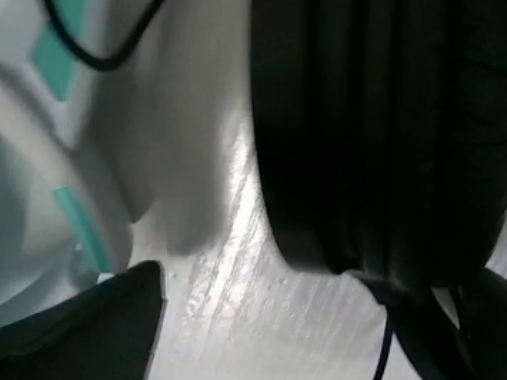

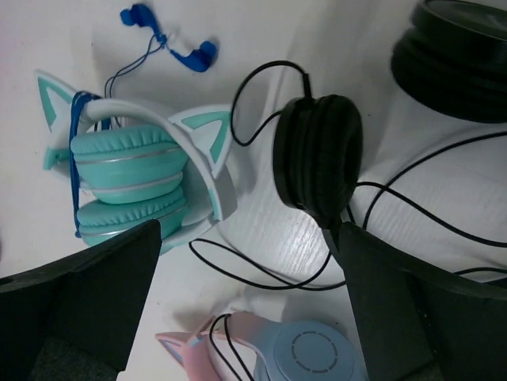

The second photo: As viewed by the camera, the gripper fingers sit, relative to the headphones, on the right.
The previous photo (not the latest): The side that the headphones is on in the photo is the right.
